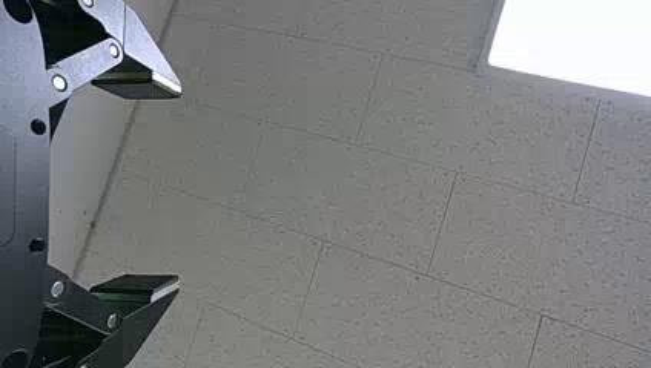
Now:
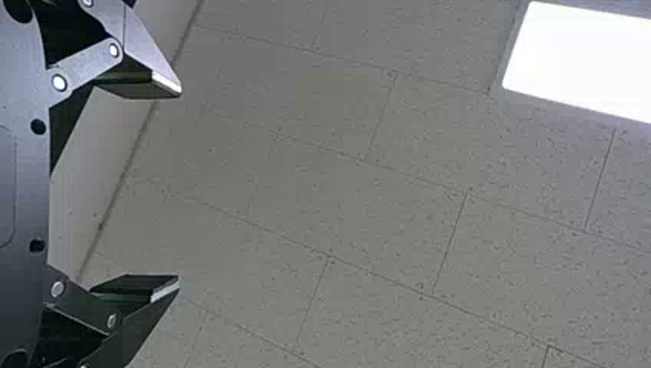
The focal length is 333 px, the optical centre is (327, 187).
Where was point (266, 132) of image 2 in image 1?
[254, 121]
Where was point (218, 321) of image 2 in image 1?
[217, 311]
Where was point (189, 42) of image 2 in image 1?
[171, 33]
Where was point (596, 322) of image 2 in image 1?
[587, 290]
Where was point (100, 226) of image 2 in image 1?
[92, 224]
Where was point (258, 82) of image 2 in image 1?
[244, 70]
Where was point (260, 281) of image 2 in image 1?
[257, 270]
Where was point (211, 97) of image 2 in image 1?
[196, 88]
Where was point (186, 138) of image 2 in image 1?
[174, 131]
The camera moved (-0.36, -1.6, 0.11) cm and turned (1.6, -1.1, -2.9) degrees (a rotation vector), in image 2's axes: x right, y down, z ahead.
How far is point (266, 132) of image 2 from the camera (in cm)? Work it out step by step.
Match in image 1: (254, 121)
Lens distortion: small
With the camera's turn undone = (254, 121) rotated by (-1.6, 1.1, 2.9) degrees = (264, 127)
Disparity in y = 127 - 132 = -5 px, too small to triangulate
Estimated depth: about 106.7 cm
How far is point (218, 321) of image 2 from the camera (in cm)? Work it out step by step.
Match in image 1: (217, 311)
Lens distortion: small
With the camera's turn undone = (217, 311) rotated by (-1.6, 1.1, 2.9) degrees = (217, 315)
Disparity in y = 315 - 321 = -6 px, too small to triangulate
Estimated depth: about 99.2 cm
